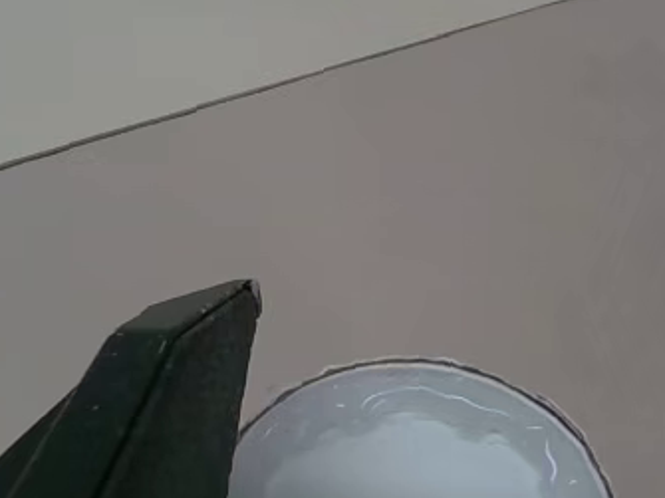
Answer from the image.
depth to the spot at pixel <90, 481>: 0.064 metres
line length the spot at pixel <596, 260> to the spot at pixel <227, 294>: 0.150 metres
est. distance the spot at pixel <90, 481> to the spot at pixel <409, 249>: 0.172 metres
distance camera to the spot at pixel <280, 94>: 0.279 metres
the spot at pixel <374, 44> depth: 0.293 metres
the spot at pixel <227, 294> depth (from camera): 0.101 metres
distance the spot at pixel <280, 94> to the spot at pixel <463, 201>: 0.079 metres
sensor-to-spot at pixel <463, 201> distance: 0.241 metres
